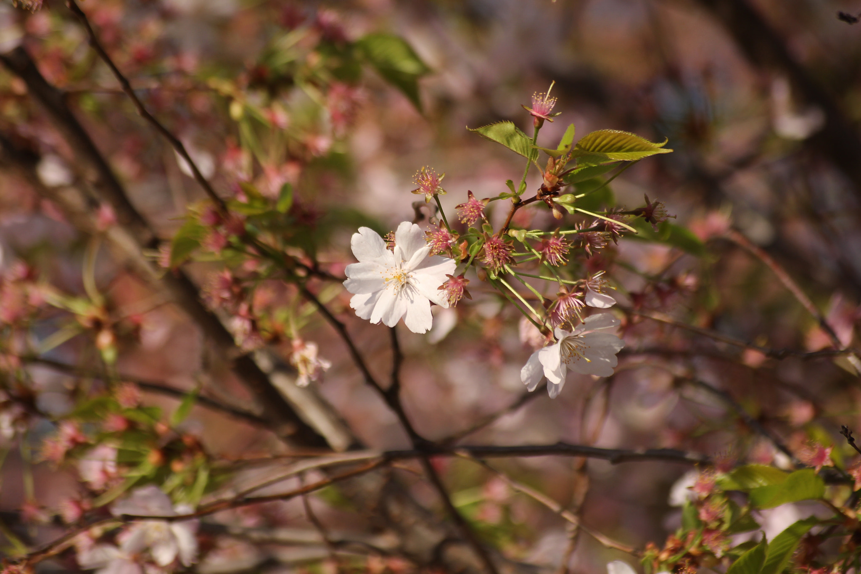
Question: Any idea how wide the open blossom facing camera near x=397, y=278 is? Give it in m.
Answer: 0.038 m.

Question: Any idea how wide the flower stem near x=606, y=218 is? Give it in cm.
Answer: 0.1 cm.

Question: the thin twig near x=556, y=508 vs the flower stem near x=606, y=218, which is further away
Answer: The thin twig.

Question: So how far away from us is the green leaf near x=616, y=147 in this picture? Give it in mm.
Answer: 231 mm.

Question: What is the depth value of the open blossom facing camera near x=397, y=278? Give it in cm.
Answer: 26.3 cm.

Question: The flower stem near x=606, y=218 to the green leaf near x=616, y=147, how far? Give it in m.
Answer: 0.021 m.

